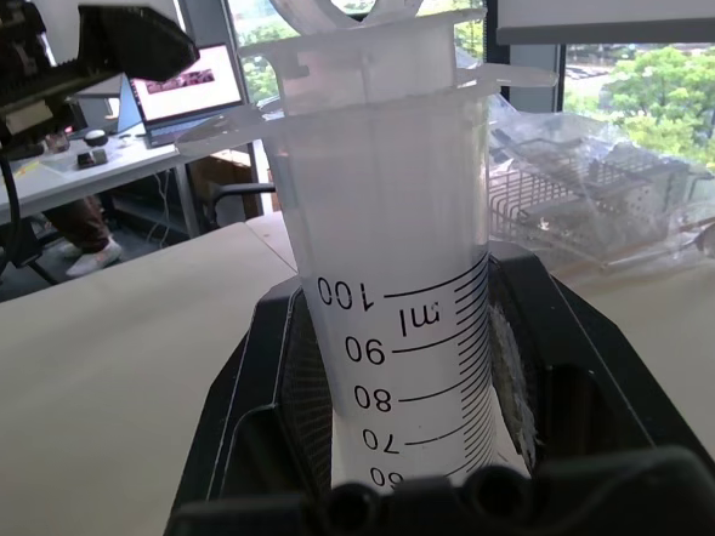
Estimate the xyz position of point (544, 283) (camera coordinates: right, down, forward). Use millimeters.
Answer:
(29, 2, 74)

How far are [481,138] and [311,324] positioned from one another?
1.67 inches

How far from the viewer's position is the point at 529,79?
0.074m

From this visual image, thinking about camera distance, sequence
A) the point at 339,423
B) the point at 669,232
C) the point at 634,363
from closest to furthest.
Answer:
1. the point at 634,363
2. the point at 339,423
3. the point at 669,232

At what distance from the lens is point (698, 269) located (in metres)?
0.457

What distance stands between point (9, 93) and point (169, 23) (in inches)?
2.81

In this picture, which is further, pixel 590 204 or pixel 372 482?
pixel 590 204

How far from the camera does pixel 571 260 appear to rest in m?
0.398

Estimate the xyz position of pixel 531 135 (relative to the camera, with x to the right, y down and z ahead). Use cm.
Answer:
(16.8, -12.9, 46.5)

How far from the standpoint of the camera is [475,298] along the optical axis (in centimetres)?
8.0

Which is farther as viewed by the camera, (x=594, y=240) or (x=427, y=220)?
(x=594, y=240)

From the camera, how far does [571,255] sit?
399 mm

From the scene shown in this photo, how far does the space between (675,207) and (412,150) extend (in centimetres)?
39.8

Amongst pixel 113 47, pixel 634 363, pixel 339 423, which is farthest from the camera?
pixel 113 47

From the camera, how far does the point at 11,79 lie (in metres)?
0.181

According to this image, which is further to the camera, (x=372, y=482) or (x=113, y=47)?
(x=113, y=47)

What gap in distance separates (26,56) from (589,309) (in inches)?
8.48

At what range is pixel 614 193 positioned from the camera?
1.279 ft

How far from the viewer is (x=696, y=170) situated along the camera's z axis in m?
0.369

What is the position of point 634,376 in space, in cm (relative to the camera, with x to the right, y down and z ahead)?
(3.7, 1.5, 6.5)

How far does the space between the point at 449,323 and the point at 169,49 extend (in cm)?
15.0

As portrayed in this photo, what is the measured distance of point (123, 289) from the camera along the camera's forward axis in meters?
0.526

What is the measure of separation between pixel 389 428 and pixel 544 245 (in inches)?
13.98
